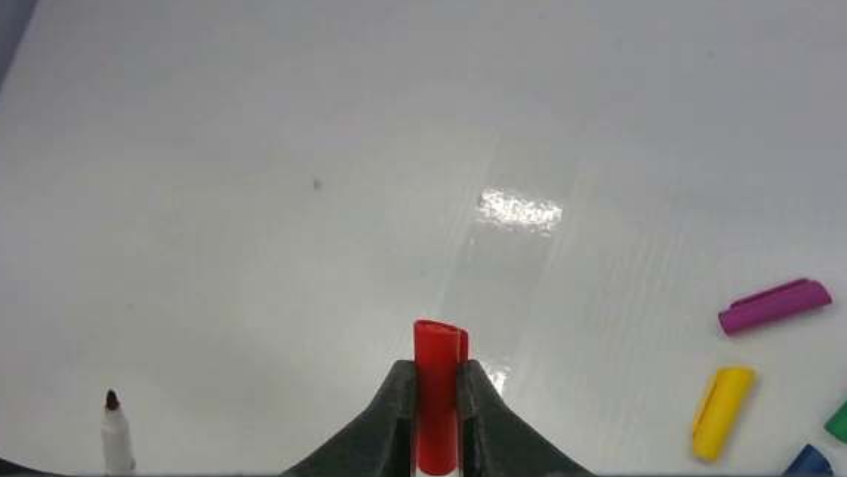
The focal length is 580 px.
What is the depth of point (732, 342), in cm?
25.2
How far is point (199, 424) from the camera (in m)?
0.365
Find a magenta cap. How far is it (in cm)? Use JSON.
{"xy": [795, 297], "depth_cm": 23.8}
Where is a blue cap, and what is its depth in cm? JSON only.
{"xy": [809, 462], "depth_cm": 22.4}
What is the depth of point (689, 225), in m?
0.270
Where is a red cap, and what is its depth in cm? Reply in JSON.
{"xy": [440, 341], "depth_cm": 14.0}
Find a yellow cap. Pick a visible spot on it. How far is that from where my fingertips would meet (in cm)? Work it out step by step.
Where the fingertips would meet: pixel (437, 373), depth ≈ 15.0 cm
Yellow cap: pixel (730, 385), depth ≈ 24.1 cm
Ahead = object depth − fingertip depth = 24.1 − 15.0 = 9.1 cm
Right of the fingertips ≈ 12.1 cm
Down from the fingertips ≈ 1.5 cm
Distance = √(ahead² + right² + down²) = √(9.1² + 12.1² + 1.5²) = 15.2 cm
